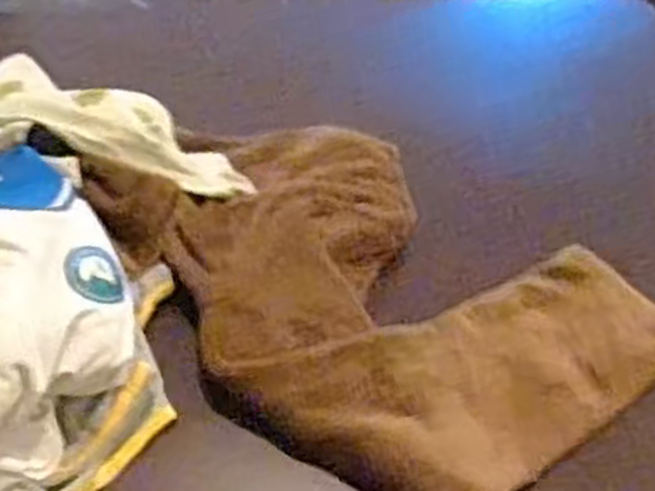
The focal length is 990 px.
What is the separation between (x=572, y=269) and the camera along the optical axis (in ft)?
2.99

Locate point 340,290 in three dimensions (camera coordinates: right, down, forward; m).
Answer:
(0.010, 0.037, 0.815)

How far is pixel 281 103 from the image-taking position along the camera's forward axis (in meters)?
1.92

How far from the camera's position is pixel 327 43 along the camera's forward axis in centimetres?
188.4

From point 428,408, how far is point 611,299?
195 mm

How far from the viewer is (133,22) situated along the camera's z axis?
197.2 cm

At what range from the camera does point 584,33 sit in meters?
1.37

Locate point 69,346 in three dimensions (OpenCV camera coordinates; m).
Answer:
(-0.187, 0.072, 0.702)

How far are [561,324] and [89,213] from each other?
0.40 meters

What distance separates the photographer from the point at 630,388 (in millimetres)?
834

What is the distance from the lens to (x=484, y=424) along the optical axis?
78.8 cm

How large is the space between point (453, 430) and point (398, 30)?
113.2 centimetres

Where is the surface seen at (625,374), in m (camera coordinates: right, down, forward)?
(0.243, 0.108, 0.840)

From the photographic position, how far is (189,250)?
2.710ft

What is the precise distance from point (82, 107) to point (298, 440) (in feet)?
1.12

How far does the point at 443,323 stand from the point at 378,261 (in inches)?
3.06

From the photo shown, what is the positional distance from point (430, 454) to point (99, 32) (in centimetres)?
143.5

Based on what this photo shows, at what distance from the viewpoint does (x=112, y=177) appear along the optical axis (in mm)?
836
